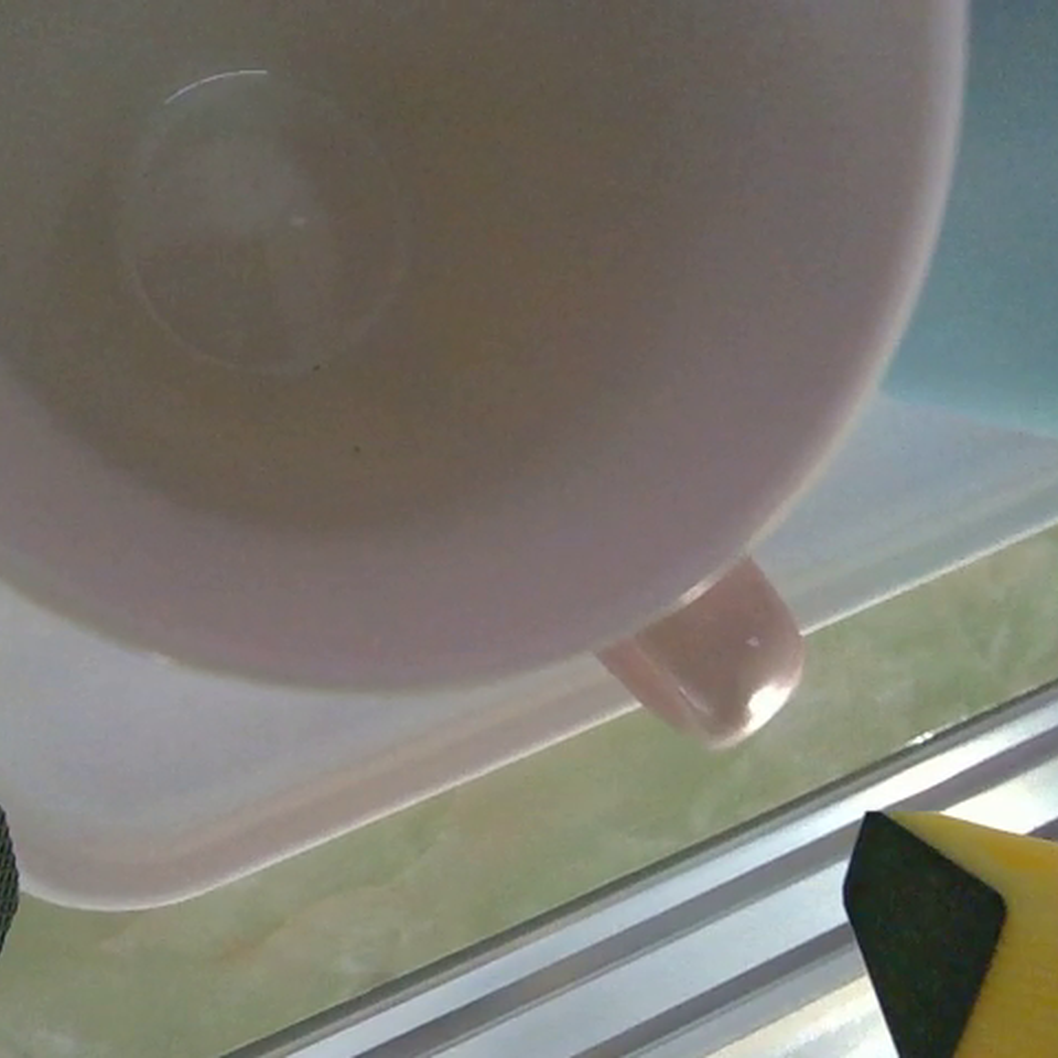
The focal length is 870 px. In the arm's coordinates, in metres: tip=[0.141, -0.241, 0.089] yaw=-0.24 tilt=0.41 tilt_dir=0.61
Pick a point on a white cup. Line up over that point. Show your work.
White cup: pixel (336, 342)
Where the gripper would land: (317, 603)
Offset right in the picture: about 0.002 m
Offset up in the picture: about 0.049 m
Picture right, in the arm's axes = (cos(yaw), sin(yaw)) = (cos(-0.24), sin(-0.24)) = (0.971, -0.238)
Picture up, in the arm's axes = (-sin(yaw), cos(yaw)) = (0.238, 0.971)
Move = offset right * picture right + offset up * picture up = 0.002 * (0.971, -0.238) + 0.049 * (0.238, 0.971) = (0.014, 0.047) m
Goal = tip + move = (0.141, -0.241) + (0.014, 0.047) = (0.155, -0.194) m
Length of the move = sqrt(0.014^2 + 0.047^2) = 0.049 m
Lined up before moving (within 0.02 m)? 0.049 >= 0.02, so no
